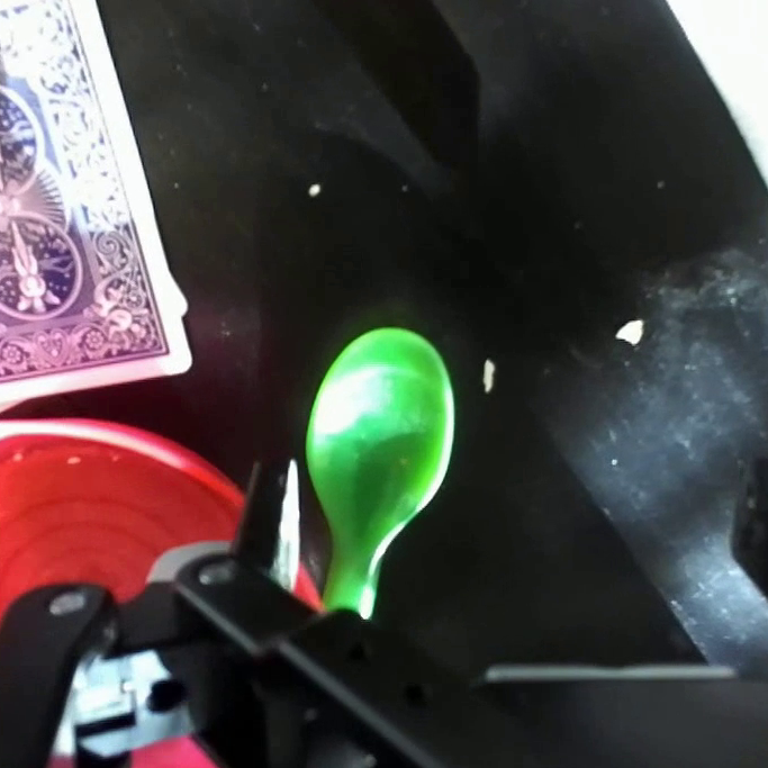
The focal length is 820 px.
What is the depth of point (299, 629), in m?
0.096
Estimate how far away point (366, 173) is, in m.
0.178
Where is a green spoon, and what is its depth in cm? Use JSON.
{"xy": [384, 413], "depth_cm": 18.3}
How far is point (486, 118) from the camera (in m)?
0.173
